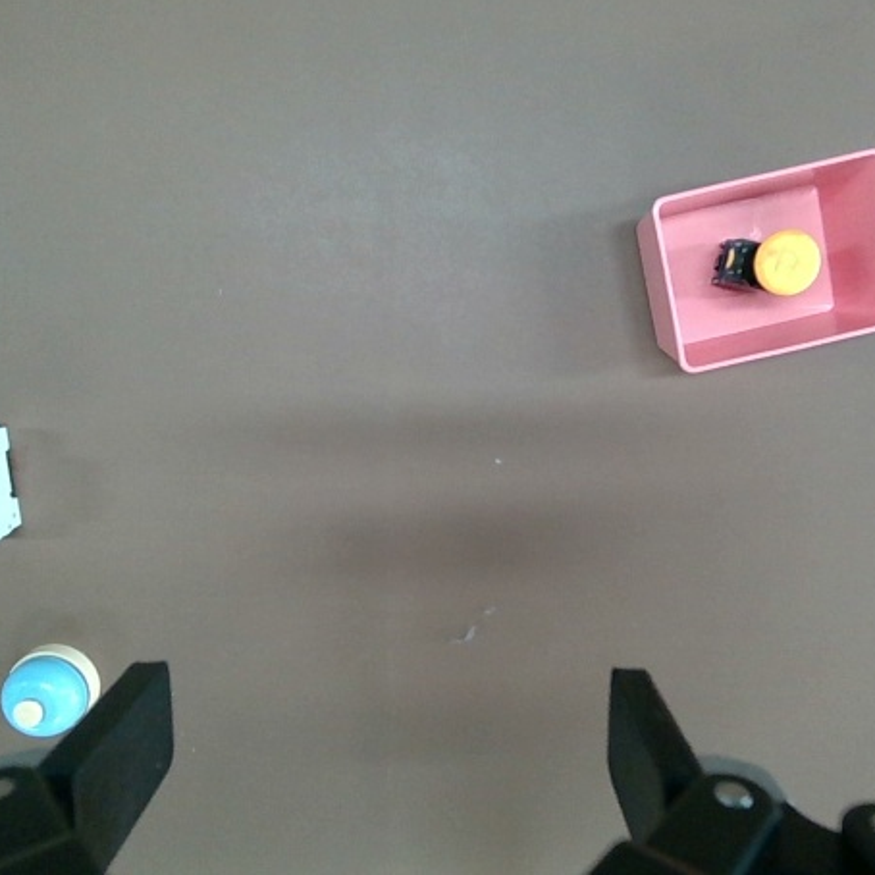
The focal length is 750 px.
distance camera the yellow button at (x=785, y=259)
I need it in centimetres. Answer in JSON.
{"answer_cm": 44}
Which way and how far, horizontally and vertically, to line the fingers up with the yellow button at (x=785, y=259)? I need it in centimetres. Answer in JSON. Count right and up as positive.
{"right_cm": 22, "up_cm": 12}
